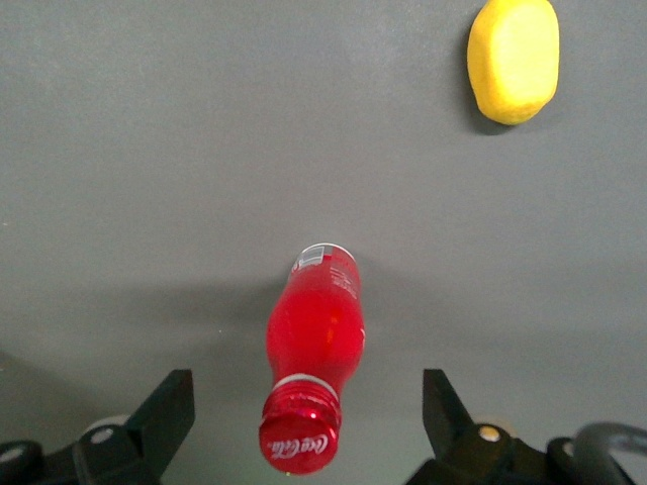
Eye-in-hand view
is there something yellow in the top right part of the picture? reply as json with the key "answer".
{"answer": "yes"}
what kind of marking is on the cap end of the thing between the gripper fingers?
white cursive lettering
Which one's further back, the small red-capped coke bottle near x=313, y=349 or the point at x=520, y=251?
point at x=520, y=251
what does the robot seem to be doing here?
it looks like it's lining up its open gripper to grab a bottle.
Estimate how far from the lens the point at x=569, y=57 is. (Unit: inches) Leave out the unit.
10.8
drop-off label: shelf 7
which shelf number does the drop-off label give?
shelf 7
